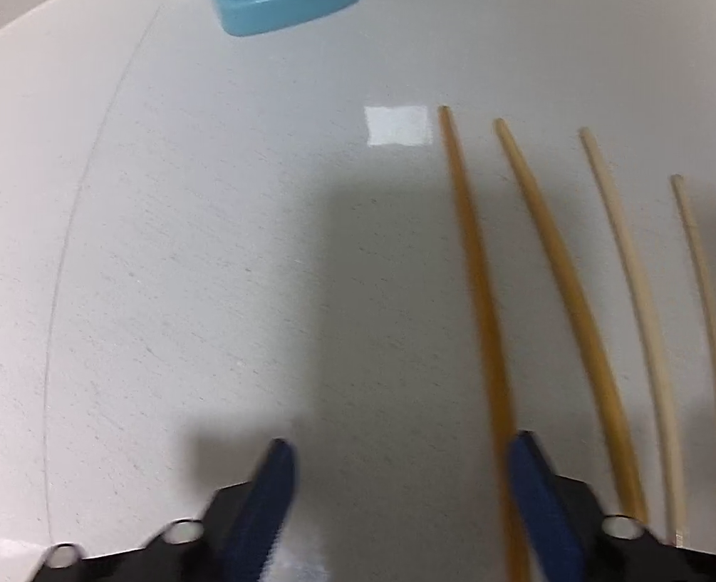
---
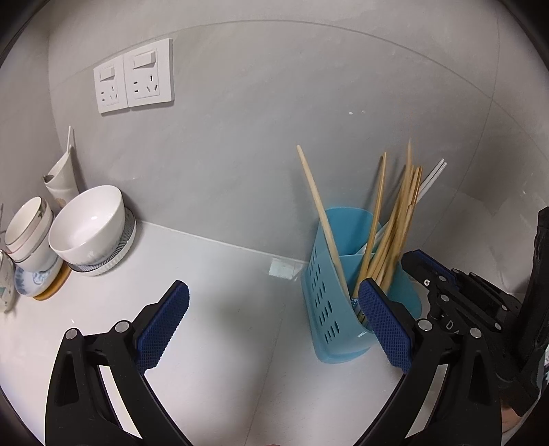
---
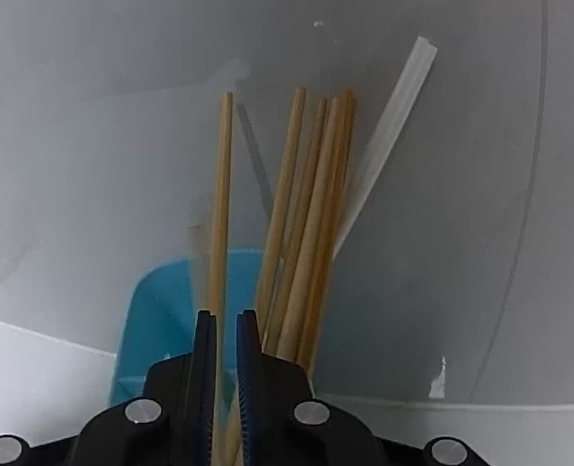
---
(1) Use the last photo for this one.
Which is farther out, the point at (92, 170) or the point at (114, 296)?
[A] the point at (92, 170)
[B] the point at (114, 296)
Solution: [B]
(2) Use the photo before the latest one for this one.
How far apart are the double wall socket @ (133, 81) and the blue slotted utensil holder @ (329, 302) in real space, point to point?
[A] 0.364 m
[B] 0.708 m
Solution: [A]
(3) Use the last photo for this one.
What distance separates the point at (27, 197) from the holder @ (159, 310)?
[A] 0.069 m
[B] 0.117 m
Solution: [B]
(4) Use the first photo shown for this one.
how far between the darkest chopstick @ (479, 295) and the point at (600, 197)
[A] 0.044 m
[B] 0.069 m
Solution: [B]
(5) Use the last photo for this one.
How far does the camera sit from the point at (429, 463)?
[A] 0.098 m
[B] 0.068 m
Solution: [B]
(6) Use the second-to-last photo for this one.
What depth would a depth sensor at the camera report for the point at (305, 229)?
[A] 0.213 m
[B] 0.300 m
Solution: [B]
